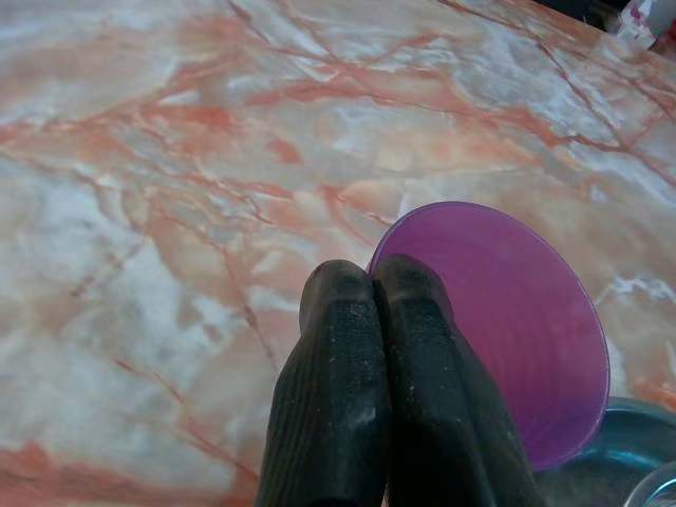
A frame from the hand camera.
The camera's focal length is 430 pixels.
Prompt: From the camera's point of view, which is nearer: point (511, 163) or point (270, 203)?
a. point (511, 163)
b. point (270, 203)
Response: b

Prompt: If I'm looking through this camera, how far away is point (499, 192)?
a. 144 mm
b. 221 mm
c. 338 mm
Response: c

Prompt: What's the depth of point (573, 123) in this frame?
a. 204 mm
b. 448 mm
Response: b

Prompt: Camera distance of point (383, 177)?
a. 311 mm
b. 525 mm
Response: a

